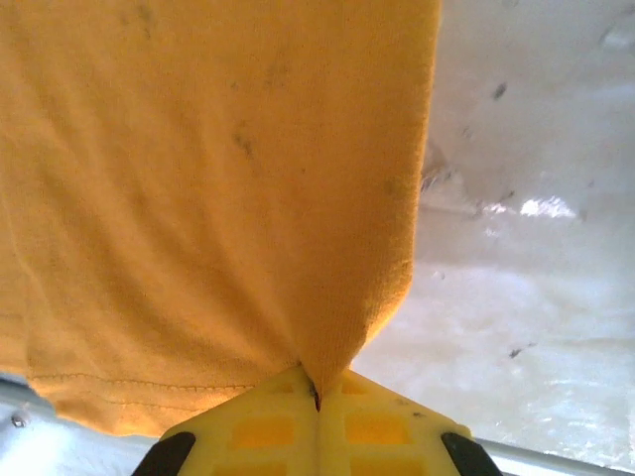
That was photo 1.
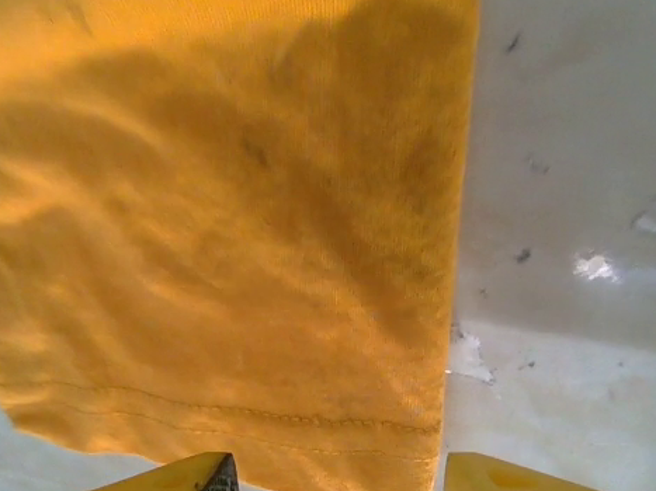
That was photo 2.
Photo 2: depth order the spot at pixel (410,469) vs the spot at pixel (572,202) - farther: The spot at pixel (410,469)
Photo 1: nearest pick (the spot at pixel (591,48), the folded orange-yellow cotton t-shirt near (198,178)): The spot at pixel (591,48)
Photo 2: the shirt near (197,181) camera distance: 114 millimetres
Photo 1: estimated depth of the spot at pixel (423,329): 131 millimetres
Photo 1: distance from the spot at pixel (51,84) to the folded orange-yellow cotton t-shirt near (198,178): 52 millimetres
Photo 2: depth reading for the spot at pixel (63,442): 148 millimetres
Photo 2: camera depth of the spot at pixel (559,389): 118 millimetres
